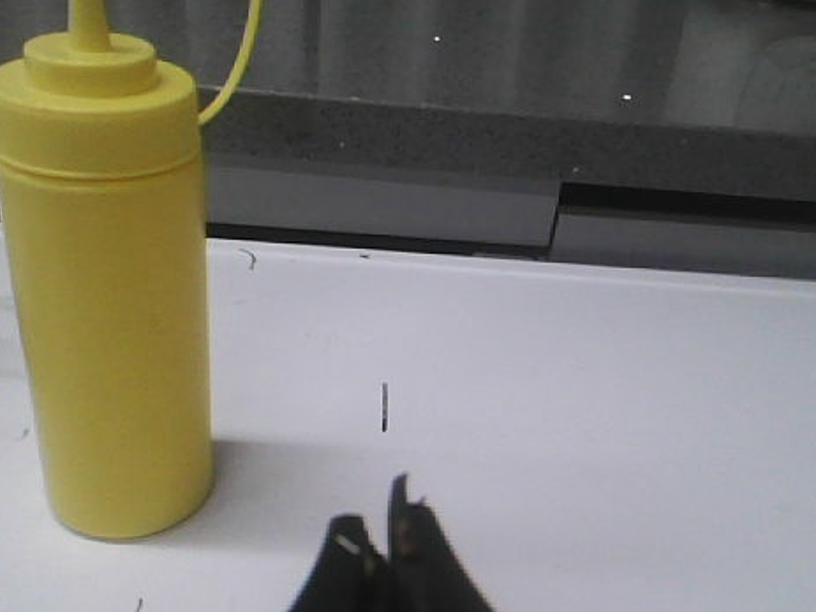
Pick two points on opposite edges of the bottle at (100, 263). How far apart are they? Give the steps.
Actual size ≈ 17.4 cm
Edges: (72, 530), (125, 33)
Apparent size = √((125 − 72)² + (530 − 33)²) = 500 px
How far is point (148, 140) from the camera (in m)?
0.250
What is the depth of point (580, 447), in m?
0.392
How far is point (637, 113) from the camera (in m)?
0.514
